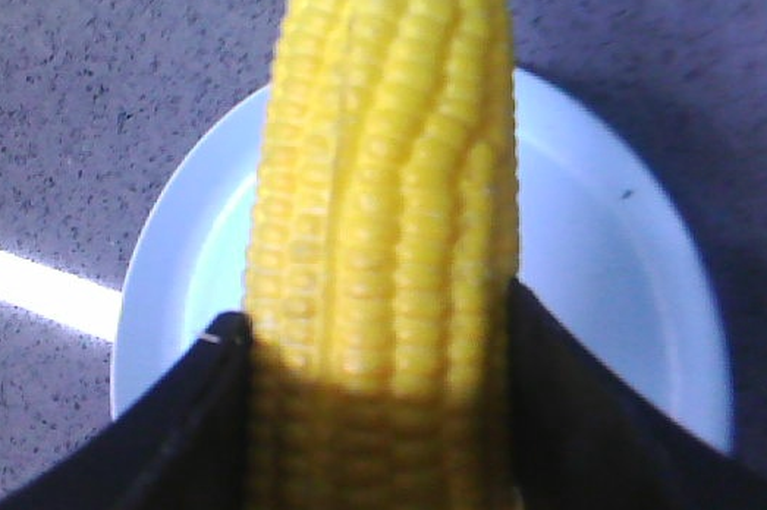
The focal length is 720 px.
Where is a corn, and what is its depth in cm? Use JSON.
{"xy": [383, 244], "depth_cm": 9.2}
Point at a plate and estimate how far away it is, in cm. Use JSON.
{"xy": [609, 258], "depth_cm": 19.2}
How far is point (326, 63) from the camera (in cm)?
10.2
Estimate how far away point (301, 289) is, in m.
0.095
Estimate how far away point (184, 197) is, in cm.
24.9
